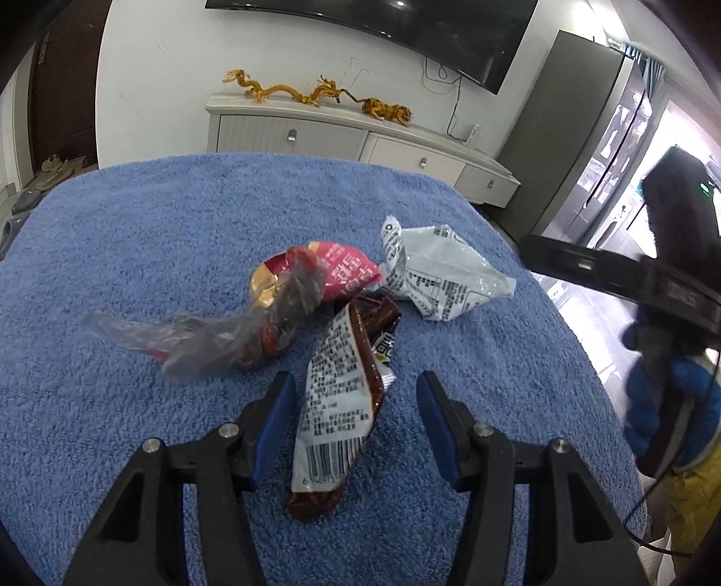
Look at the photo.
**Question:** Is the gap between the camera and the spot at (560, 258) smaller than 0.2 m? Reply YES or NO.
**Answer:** YES

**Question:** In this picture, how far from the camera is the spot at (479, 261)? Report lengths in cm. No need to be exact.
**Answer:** Maybe 18 cm.

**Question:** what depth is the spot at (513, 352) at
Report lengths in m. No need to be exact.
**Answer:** Looks like 0.20 m.

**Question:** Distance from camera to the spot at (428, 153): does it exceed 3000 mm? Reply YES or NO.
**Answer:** NO

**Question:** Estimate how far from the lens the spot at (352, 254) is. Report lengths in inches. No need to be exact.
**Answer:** The spot at (352, 254) sits about 6 in away.

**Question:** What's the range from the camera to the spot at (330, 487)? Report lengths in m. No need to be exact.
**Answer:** About 0.09 m.

